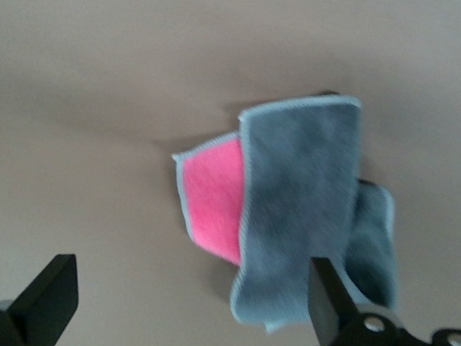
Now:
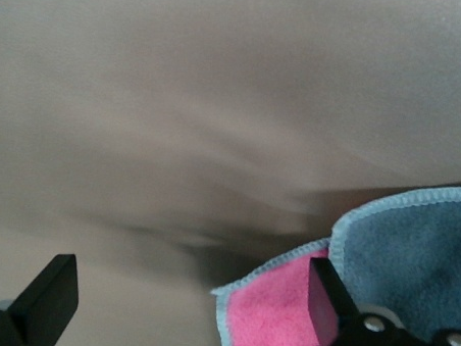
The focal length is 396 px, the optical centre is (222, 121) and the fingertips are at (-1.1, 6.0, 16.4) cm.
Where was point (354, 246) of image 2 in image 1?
[255, 134]
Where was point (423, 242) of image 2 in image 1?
[294, 130]
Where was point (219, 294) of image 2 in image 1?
[177, 159]
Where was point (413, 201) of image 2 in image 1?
[286, 106]
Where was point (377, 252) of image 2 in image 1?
[268, 137]
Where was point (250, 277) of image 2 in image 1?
[194, 149]
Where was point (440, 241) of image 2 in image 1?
[302, 129]
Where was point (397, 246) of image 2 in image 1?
[279, 133]
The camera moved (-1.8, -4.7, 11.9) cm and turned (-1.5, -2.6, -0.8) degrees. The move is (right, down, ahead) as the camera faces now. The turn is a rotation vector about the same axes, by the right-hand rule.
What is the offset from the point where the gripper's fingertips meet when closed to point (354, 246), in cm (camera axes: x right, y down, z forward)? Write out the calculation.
Same point in image 1: (255, 134)
Lens distortion: small
Without the rotation = (255, 134) rotated by (1.5, 2.6, 0.8) degrees = (273, 124)
Disparity in y = 124 - 246 = -122 px
Pixels from centre = 124 - 121 = 3 px
Depth = (focal length · move down - pixels from centre · move ahead) / disparity = (396 · (-4.7) - 3 · 11.9) / (-122) = (-1861.2 - 35.7) / (-122) = -1896.9 / (-122) = 15.5 cm
Right of the camera = (x - centre x) · depth / focal length = (354 - 222) · 15.5 / 396 = 5.2 cm
Down from the camera = (y - centre y) · depth / focal length = (246 - 121) · 15.5 / 396 = 4.9 cm
Offset = (right, down, depth) - fingertips = (5.2, 4.9, 15.5) - (-1.1, 6.0, 16.4) = (6.3, -1.1, -0.9) cm
Between the fingers? no
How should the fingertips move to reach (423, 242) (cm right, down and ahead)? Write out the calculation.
Same point in image 1: (294, 130)
Lens distortion: small
Without the rotation = (294, 130) rotated by (1.5, 2.6, 0.8) degrees = (313, 121)
Disparity in y = 121 - 242 = -121 px
Pixels from centre = 121 - 121 = 0 px
Depth = (focal length · move down - pixels from centre · move ahead) / disparity = (396 · (-4.7) - 0 · 11.9) / (-121) = (-1861.2 - 0) / (-121) = -1861.2 / (-121) = 15.4 cm
Right of the camera = (x - centre x) · depth / focal length = (423 - 222) · 15.4 / 396 = 7.8 cm
Down from the camera = (y - centre y) · depth / focal length = (242 - 121) · 15.4 / 396 = 4.7 cm
Offset = (right, down, depth) - fingertips = (7.8, 4.7, 15.4) - (-1.1, 6.0, 16.4) = (8.9, -1.3, -1.0) cm
Between the fingers? no
